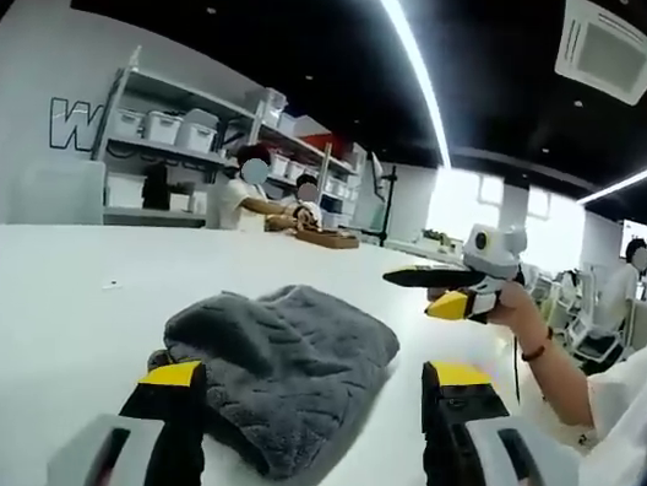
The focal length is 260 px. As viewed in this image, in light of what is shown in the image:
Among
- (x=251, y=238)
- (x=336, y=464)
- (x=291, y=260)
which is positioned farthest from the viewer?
(x=251, y=238)

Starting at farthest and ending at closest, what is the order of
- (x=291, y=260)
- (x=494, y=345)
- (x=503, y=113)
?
(x=503, y=113), (x=291, y=260), (x=494, y=345)

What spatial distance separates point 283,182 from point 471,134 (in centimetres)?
326.2

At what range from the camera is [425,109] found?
3.324 meters

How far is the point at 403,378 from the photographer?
0.906 ft

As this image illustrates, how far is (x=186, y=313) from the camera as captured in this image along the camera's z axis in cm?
18.2

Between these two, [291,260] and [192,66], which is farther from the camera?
[192,66]

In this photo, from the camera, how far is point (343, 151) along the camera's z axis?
4.897m

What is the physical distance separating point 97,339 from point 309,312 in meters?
0.254

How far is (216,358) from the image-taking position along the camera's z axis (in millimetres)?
171

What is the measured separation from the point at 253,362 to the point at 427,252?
122.53 inches

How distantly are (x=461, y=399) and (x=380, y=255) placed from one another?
141.3 cm

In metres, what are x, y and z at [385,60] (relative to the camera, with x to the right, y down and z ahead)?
(0.726, -2.078, 2.368)

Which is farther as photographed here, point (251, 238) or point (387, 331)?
point (251, 238)

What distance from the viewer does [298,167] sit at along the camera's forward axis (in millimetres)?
3342

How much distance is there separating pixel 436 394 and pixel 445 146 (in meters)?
4.826

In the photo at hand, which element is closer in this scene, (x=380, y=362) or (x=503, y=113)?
(x=380, y=362)

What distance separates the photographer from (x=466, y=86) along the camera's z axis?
2414mm

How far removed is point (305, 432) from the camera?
4.73 inches

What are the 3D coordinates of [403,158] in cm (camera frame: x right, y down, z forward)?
(187.7, -195.8, 562.8)

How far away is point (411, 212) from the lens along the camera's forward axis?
5700 millimetres

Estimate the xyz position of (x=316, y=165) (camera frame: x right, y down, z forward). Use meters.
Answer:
(-0.107, -1.310, 4.232)

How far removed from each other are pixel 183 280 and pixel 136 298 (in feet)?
0.427
